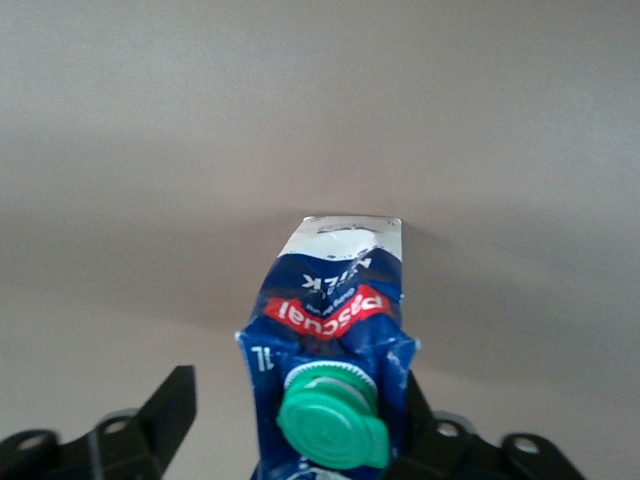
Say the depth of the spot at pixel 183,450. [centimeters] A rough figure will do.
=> approx. 37 centimetres
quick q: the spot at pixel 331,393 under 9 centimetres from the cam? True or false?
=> false
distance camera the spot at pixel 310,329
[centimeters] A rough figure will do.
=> approx. 13 centimetres
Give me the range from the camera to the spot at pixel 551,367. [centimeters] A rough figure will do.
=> approx. 31 centimetres
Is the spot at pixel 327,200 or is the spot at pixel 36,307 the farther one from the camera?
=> the spot at pixel 36,307
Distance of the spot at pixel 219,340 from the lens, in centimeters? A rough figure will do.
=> approx. 33 centimetres
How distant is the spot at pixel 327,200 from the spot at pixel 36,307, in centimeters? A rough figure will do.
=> approx. 28 centimetres
